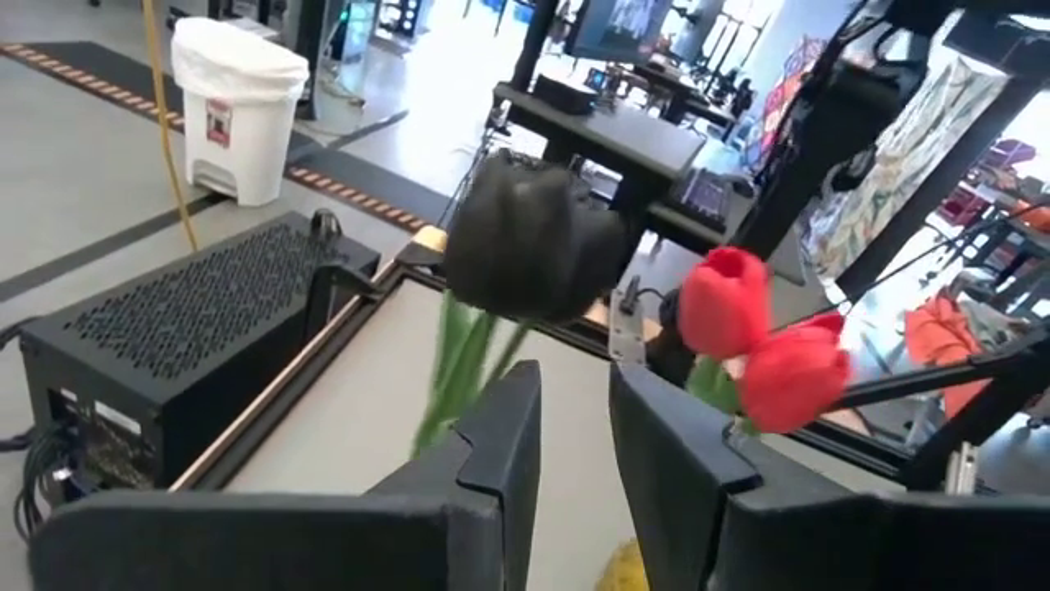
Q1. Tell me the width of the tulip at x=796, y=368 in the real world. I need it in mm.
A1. Approximately 41 millimeters.

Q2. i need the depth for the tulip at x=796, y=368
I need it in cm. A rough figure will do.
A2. About 18 centimeters from the camera.

